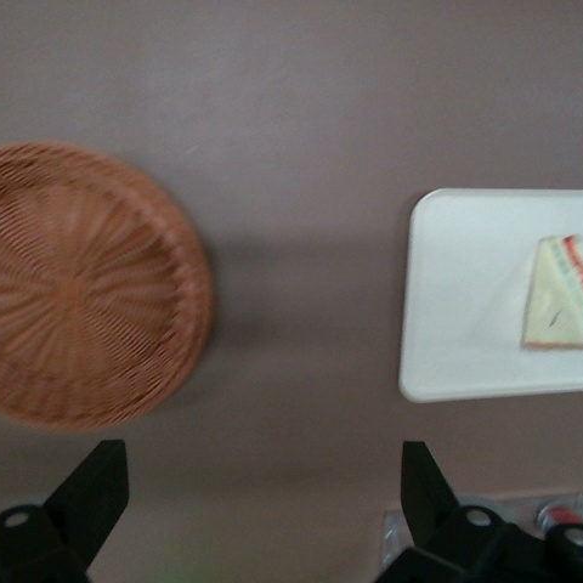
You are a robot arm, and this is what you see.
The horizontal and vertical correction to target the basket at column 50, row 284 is 25.3 cm to the left and 1.0 cm up.
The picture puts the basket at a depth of 49.5 cm.
